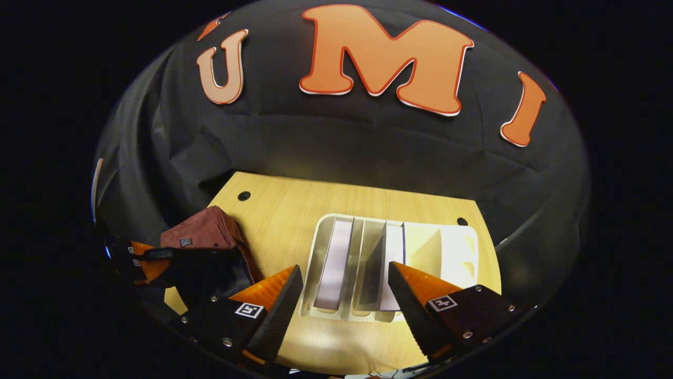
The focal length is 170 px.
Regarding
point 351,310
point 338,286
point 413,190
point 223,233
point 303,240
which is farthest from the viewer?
point 413,190

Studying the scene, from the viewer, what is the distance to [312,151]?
0.499 metres

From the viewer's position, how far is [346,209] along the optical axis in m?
0.553

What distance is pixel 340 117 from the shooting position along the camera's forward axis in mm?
368

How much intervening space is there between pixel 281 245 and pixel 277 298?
39.0cm

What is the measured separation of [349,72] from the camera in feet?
0.842

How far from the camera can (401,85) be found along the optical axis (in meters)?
0.255

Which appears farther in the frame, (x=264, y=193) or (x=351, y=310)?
(x=264, y=193)

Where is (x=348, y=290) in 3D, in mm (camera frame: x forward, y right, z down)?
(326, 25, 249)

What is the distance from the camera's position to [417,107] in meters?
0.294

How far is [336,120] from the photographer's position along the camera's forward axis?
0.378 m

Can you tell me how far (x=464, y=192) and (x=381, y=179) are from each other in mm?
357

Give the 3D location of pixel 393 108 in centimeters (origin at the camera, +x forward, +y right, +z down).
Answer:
(31.4, 12.3, -21.5)

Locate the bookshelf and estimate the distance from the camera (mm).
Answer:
(452, 247), 261 mm

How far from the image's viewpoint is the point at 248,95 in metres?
0.333

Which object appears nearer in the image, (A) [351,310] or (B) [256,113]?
(A) [351,310]

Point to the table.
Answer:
(294,210)

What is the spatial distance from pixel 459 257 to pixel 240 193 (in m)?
0.722

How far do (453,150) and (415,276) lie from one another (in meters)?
0.421
